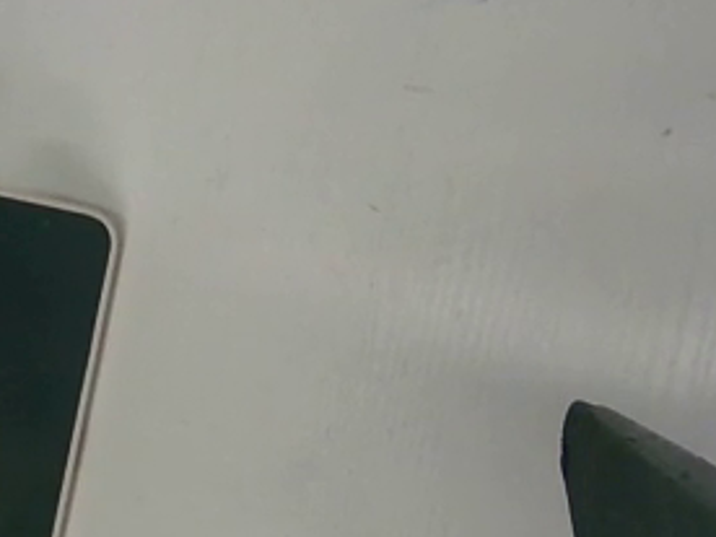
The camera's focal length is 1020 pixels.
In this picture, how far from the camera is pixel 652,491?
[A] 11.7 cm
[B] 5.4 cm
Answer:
[A] 11.7 cm
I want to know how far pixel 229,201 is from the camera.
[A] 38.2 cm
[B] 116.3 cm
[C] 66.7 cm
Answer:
[A] 38.2 cm
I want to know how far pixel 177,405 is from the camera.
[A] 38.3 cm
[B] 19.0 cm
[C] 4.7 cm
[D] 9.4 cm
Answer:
[A] 38.3 cm
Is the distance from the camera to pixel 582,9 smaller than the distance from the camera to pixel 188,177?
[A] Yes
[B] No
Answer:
[A] Yes
